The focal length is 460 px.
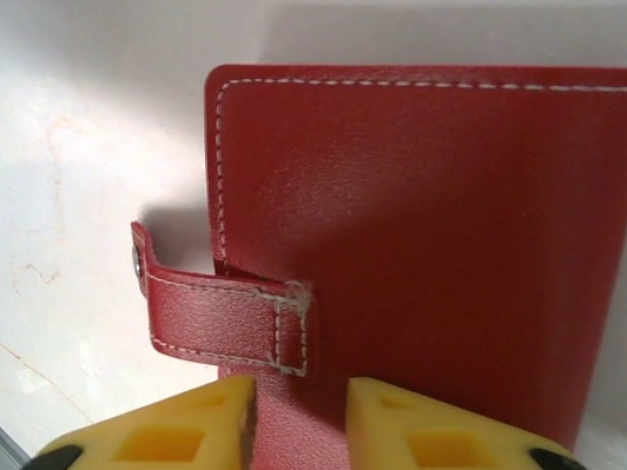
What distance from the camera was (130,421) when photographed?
0.070m

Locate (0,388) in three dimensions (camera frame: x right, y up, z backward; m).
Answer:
(-0.152, -0.075, -0.218)

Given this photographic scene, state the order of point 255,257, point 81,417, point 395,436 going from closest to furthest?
1. point 395,436
2. point 255,257
3. point 81,417

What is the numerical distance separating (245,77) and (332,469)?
0.274ft

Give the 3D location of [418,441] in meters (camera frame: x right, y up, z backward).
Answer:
(0.016, -0.032, -0.071)

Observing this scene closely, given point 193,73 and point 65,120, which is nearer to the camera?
point 193,73

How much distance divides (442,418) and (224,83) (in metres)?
0.070

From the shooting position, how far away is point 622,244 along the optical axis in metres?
0.074

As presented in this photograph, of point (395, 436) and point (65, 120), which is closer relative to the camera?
point (395, 436)

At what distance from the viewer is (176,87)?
123 mm

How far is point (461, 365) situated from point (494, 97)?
0.046 m

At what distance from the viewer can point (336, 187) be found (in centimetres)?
8.4

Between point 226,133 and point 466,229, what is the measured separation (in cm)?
4.8

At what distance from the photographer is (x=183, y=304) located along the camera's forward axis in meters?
0.102

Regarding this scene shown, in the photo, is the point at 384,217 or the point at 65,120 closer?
the point at 384,217

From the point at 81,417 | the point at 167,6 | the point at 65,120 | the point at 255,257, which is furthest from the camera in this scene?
the point at 81,417

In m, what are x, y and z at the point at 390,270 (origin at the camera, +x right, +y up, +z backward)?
(0.014, -0.006, -0.083)

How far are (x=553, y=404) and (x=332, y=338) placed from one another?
0.040m

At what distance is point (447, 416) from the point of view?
74 millimetres

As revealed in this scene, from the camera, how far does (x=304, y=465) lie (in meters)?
0.104

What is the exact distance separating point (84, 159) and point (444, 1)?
0.119 meters

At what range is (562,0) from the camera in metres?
0.078

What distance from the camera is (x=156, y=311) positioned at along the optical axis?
0.106m
